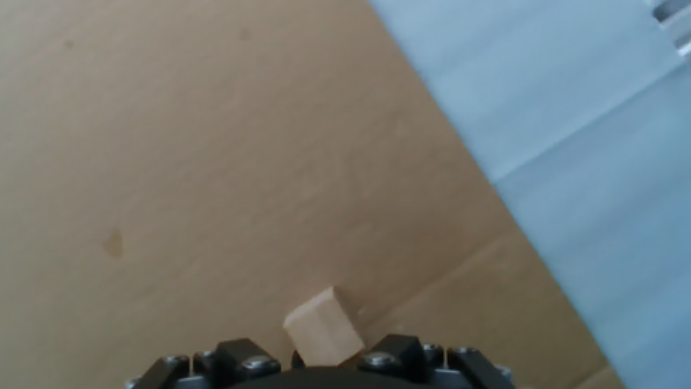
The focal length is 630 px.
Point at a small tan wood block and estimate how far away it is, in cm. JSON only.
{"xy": [318, 325], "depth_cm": 30.6}
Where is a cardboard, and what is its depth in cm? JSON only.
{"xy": [188, 160], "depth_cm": 33.5}
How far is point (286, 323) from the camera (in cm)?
30.9
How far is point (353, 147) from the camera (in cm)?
33.5
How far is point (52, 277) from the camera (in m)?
0.34
